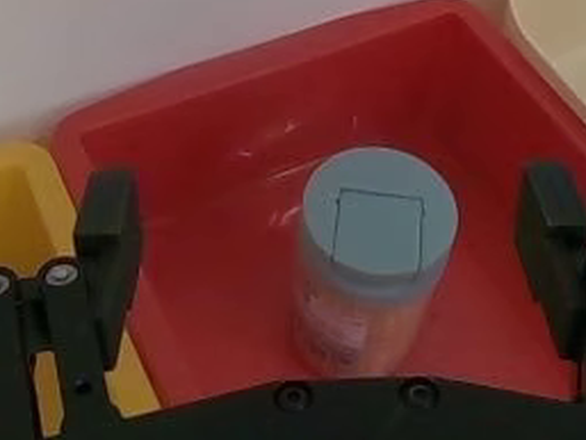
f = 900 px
[request] Point 448,135 or point 477,400, which one's closer?
[reply] Between point 477,400 and point 448,135, the lens is nearest to point 477,400.
[request] How far is point 425,103 away from point 448,135?
[reply] The distance separating point 425,103 and point 448,135 is roughly 1.7 cm.
[request] Work out which of point 573,229 and point 425,103 is closer to the camera.
[reply] Of the two, point 573,229 and point 425,103, the one nearest the camera is point 573,229.
[request] How far would I have to move to get from point 509,272 to point 466,204 in a straight line?
[reply] The real-world distance between point 509,272 and point 466,204 is approximately 3.7 cm.
[request] Tell me the distance between the camera and point 509,272.
[reply] Point 509,272 is at a depth of 37.3 cm.
[request] Less than 20 cm between the lens and point 466,204? Reply YES or NO.
[reply] NO
[request] Given 19 cm, is point 400,10 nearer the camera than that? Reply YES or NO.
[reply] NO
